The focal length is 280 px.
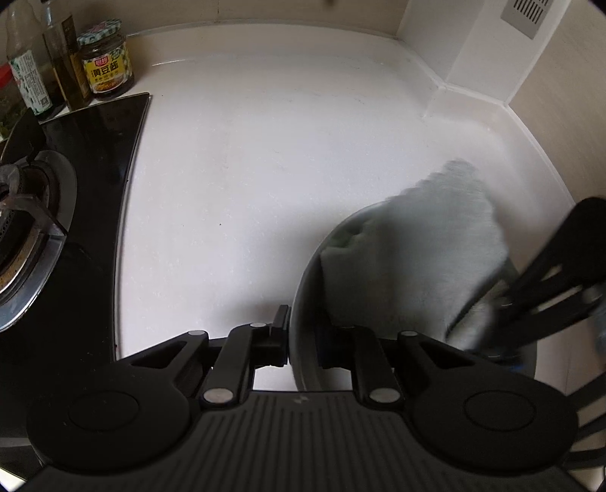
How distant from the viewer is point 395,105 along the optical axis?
32.8 cm

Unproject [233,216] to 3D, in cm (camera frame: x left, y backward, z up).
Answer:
(5.5, -21.7, 2.5)

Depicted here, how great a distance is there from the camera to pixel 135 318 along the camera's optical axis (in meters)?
0.169

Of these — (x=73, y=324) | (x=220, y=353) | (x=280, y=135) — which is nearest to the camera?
(x=220, y=353)

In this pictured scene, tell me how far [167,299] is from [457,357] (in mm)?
178

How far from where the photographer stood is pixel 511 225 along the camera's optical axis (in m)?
0.272

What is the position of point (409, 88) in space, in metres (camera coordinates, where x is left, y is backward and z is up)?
(-0.156, -0.352, 0.237)

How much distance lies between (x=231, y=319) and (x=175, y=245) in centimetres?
7.1

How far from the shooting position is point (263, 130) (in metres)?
0.264

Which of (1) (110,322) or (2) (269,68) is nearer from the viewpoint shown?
(1) (110,322)

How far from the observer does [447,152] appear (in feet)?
0.994

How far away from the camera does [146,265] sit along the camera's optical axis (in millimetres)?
187

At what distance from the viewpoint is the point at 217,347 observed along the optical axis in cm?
8.9

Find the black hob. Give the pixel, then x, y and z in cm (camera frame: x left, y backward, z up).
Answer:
(87, 159), at (21.9, -21.4, 9.0)

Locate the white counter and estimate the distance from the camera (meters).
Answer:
[264,170], 0.241 meters

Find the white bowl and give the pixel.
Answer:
(303,302)

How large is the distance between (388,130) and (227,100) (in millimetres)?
187

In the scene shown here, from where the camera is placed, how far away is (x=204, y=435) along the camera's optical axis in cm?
4.6

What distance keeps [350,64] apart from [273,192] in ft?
0.924

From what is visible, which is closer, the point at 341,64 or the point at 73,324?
the point at 73,324
